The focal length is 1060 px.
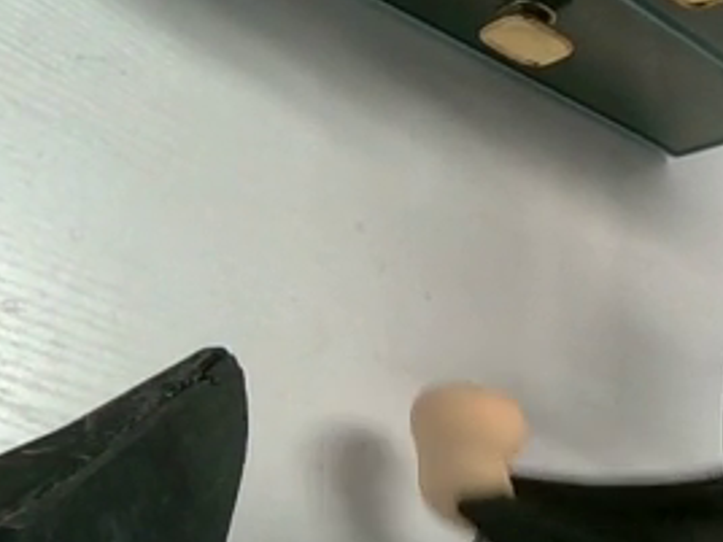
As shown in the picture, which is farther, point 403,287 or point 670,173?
point 670,173

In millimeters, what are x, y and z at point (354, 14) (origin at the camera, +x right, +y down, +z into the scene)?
(-2, -102, 425)

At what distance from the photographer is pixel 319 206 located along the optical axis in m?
0.396

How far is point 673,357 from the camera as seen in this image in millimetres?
526

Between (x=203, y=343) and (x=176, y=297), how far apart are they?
0.68 inches

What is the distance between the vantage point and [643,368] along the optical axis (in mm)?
506

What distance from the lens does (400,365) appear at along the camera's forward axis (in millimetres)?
406

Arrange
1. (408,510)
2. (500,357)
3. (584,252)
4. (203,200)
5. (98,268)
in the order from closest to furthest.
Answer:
1. (98,268)
2. (203,200)
3. (408,510)
4. (500,357)
5. (584,252)

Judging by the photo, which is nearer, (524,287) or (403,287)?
(403,287)

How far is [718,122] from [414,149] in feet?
0.563

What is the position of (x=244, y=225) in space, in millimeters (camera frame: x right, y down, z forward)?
(-39, -16, 373)

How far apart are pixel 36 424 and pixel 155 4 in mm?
144

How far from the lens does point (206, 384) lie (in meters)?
0.135

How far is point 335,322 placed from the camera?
390 mm

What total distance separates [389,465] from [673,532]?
13.0 cm

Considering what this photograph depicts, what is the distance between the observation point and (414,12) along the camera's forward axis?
43.6 cm

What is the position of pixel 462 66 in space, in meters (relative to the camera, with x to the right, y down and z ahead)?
(0.045, -0.090, 0.462)

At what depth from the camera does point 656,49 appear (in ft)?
1.452

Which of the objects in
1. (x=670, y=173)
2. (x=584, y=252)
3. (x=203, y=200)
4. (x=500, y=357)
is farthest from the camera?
(x=670, y=173)

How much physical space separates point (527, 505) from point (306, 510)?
8.0 centimetres

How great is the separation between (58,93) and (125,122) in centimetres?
2.3

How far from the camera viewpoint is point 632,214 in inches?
20.70
